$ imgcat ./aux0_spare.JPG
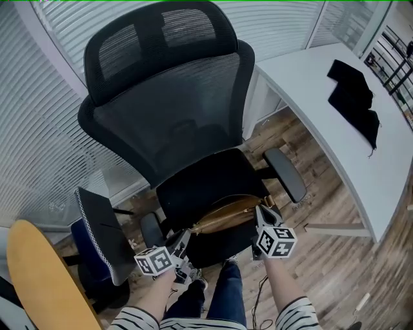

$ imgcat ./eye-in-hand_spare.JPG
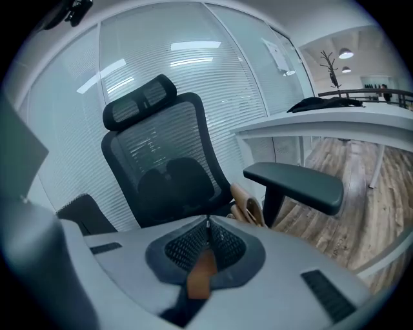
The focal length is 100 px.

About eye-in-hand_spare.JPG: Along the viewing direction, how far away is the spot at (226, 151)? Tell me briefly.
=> Estimated at 63.9 cm.
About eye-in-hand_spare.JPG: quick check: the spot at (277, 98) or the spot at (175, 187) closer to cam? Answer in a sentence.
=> The spot at (175, 187) is closer to the camera.
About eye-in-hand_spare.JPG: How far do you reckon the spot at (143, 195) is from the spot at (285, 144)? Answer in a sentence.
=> I'd say 125.1 cm.
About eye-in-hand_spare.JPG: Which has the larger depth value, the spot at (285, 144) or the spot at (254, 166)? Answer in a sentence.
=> That would be the spot at (285, 144).
